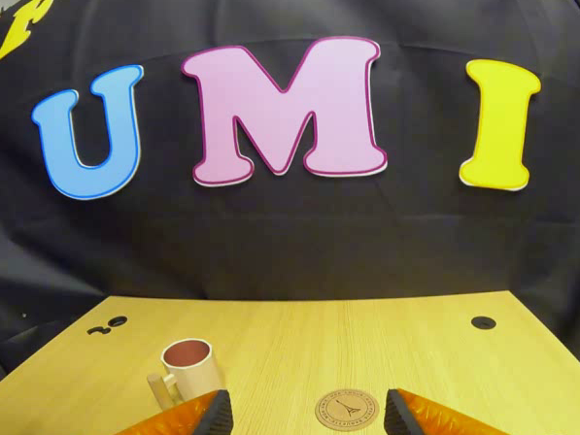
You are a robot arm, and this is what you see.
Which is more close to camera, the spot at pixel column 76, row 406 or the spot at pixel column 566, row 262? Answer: The spot at pixel column 76, row 406
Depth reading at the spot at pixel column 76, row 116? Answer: 526 mm
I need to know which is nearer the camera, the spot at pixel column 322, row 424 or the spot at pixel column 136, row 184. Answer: The spot at pixel column 322, row 424
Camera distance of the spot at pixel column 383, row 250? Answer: 624 mm
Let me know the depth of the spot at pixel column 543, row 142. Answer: 472 mm
